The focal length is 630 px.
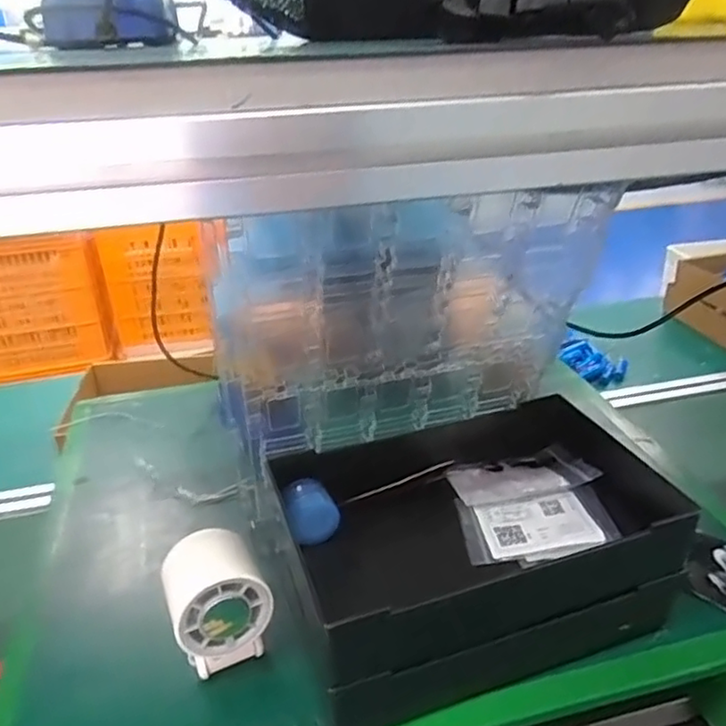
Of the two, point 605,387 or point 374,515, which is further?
point 605,387

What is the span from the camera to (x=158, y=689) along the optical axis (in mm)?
435

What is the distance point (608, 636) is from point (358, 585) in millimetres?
178

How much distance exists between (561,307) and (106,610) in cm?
41.8

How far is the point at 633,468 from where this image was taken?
1.516ft

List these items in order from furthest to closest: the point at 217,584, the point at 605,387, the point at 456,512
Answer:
1. the point at 605,387
2. the point at 456,512
3. the point at 217,584

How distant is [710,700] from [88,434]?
627 millimetres

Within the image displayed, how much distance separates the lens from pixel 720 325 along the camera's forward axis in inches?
40.35

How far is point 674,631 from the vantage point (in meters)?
0.45

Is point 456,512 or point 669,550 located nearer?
point 669,550

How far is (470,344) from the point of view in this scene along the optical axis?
47.2cm

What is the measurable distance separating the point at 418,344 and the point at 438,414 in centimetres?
8.8

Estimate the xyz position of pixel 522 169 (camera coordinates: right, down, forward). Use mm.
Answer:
(264, -322, 1054)

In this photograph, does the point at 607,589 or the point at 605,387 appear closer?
the point at 607,589

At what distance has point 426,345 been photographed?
1.497 feet

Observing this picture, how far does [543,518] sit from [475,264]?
7.72 inches

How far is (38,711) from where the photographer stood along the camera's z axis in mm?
422

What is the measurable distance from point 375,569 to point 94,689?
210 millimetres

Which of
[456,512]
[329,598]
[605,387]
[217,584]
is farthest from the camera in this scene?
[605,387]

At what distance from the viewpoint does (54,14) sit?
44.1cm

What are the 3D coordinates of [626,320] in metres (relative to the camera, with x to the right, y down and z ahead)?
(0.596, -0.096, 1.435)

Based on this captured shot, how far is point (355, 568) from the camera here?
44.1 cm

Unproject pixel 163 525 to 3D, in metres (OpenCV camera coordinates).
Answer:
(-0.180, 0.147, 0.573)
